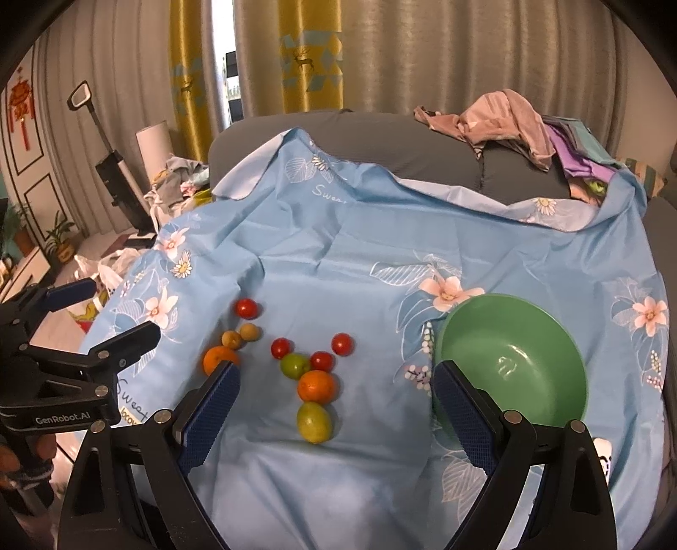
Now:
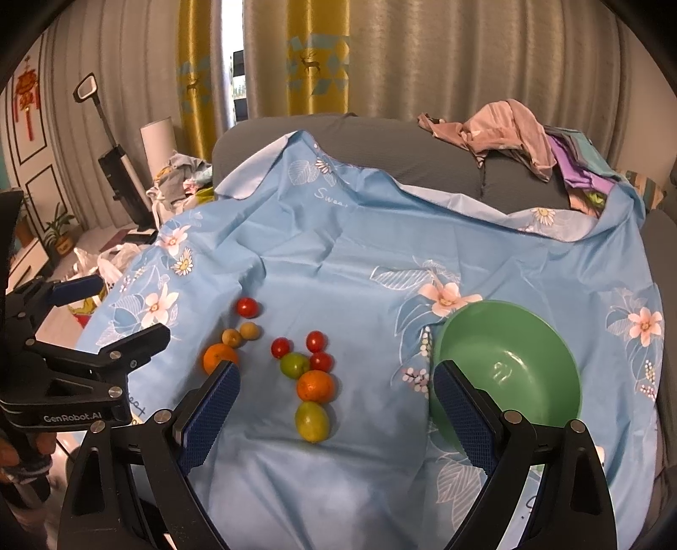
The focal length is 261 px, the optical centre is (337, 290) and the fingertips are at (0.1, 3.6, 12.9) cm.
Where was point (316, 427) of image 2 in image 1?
[317, 427]
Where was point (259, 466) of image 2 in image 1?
[261, 467]
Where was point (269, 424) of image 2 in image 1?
[270, 425]
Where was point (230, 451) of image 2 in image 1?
[232, 453]
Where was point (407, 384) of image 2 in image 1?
[410, 381]
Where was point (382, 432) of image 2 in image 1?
[386, 430]
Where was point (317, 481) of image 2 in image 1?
[320, 482]
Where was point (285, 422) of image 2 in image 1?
[287, 422]
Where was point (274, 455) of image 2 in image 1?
[276, 457]
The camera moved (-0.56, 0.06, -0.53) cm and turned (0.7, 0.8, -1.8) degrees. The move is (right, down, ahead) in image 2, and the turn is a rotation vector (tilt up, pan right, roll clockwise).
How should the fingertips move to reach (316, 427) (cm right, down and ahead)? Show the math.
Same point in image 1: (317, 427)
Lens distortion: too large to triangulate
Depth by eye ≈ 23.4 cm
Right of the camera ≈ -2.1 cm
Down from the camera ≈ 13.6 cm
Offset = (right, down, depth) - fingertips = (-2.1, 13.6, 23.4) - (0.1, 3.6, 12.9) = (-2.2, 10.0, 10.5) cm
Between the fingers? no
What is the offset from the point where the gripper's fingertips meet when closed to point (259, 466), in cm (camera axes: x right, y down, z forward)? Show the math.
Same point in image 1: (261, 467)
Lens distortion: too large to triangulate
Depth by eye ≈ 21.0 cm
Right of the camera ≈ -7.8 cm
Down from the camera ≈ 17.6 cm
Offset = (right, down, depth) - fingertips = (-7.8, 17.6, 21.0) - (0.1, 3.6, 12.9) = (-7.9, 14.0, 8.1) cm
Between the fingers? no
